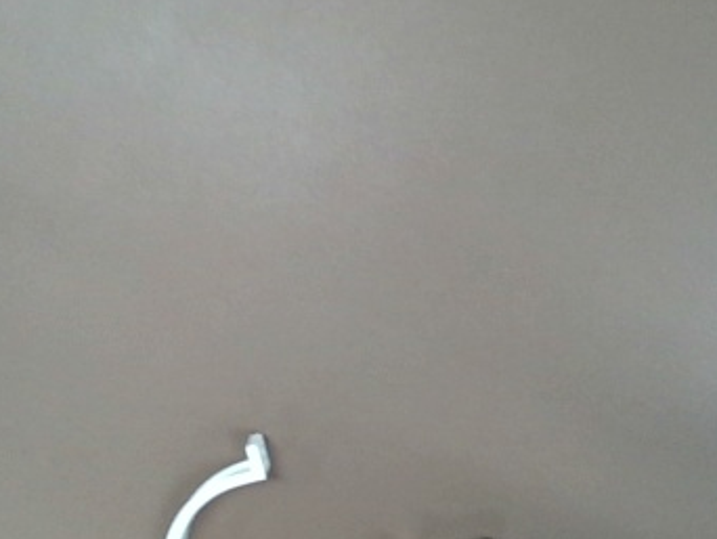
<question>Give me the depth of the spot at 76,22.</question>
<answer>22.0 inches</answer>
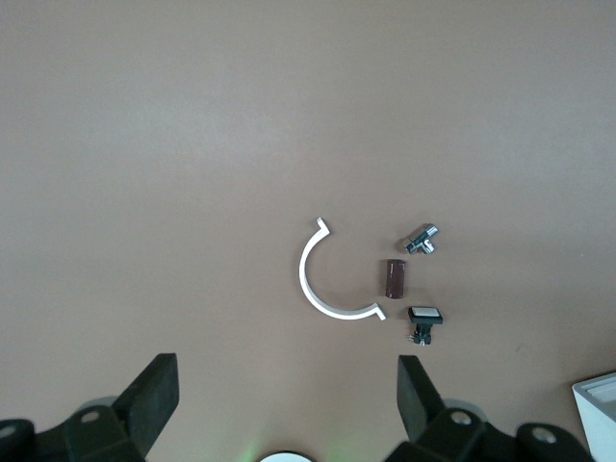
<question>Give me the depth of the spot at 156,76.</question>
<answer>23.6 inches</answer>
